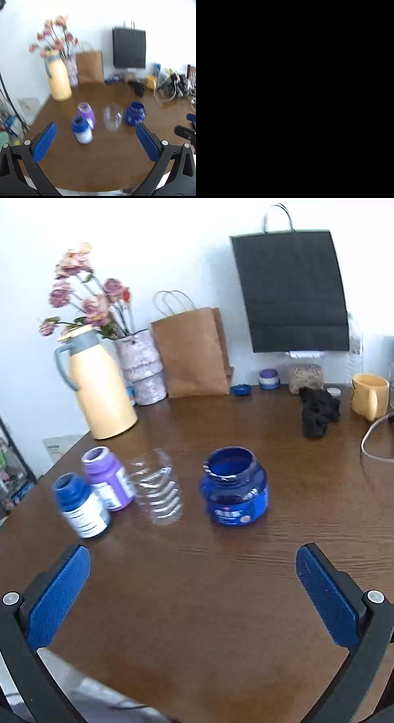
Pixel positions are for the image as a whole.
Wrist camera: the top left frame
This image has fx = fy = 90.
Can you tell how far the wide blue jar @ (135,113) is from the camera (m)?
0.341m
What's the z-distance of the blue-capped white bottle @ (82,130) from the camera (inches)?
11.0in
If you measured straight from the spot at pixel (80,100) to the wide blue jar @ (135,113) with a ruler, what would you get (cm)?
33.9cm
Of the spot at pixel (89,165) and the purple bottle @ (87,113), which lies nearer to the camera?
the spot at pixel (89,165)
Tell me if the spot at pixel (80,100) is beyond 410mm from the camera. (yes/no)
yes
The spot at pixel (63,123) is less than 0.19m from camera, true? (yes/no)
no
